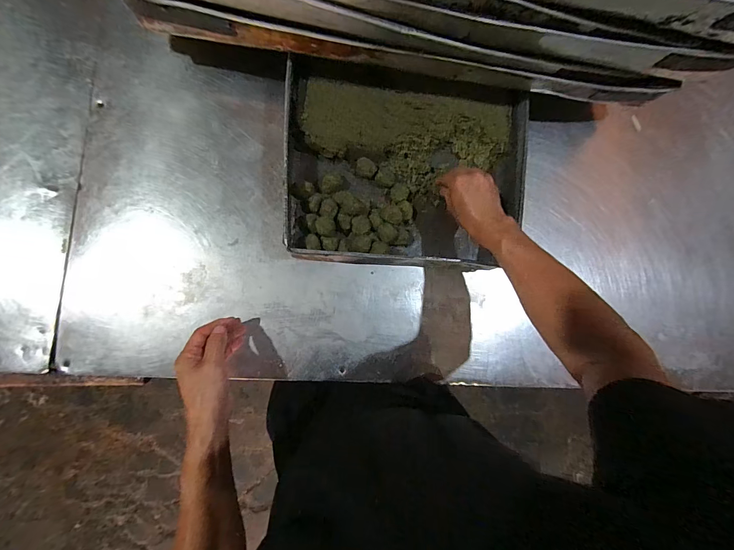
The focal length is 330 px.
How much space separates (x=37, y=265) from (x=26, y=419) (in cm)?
129.4

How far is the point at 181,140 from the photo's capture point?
0.504 meters

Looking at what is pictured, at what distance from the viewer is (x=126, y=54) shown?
50.6 cm

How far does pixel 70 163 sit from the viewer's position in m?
0.485

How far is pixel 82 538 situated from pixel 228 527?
153.0cm

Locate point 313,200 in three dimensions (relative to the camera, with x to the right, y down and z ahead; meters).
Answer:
(-0.082, -0.112, 0.503)

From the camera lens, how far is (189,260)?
49.5 centimetres

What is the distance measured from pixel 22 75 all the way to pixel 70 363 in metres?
0.419

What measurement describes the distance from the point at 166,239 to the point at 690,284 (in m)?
0.892

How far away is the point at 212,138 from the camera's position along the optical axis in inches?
20.12

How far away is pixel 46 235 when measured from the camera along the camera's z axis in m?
0.474

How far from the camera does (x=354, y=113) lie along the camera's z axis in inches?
20.46

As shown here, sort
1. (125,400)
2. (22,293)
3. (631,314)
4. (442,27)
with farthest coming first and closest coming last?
(125,400), (631,314), (22,293), (442,27)

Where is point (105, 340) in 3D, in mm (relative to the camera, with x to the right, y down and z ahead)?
(-379, 96, 481)

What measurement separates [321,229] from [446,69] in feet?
0.944

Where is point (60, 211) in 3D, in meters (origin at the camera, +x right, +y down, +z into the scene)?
(-0.444, -0.092, 0.481)

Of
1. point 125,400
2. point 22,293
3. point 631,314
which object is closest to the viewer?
point 22,293

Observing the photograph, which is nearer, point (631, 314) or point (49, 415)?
point (631, 314)

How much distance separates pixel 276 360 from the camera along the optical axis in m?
0.515

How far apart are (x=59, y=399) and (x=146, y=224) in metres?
1.308

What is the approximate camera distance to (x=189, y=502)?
0.367m

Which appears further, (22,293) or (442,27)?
(22,293)

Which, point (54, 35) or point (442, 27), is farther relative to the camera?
point (54, 35)
